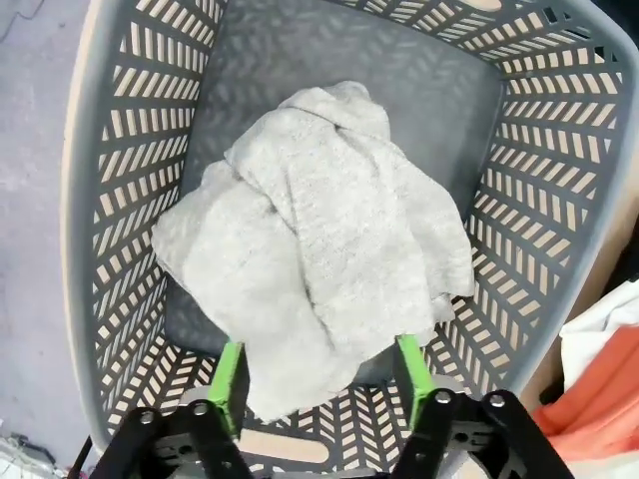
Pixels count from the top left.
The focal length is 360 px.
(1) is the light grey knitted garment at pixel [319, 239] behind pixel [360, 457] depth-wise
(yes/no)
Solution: no
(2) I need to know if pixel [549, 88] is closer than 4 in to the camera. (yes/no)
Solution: no
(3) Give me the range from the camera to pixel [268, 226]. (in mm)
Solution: approximately 169 mm
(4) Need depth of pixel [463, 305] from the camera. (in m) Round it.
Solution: approximately 0.23 m
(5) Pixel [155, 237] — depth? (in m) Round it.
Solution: approximately 0.19 m
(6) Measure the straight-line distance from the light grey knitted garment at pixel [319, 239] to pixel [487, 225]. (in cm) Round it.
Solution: approximately 12 cm
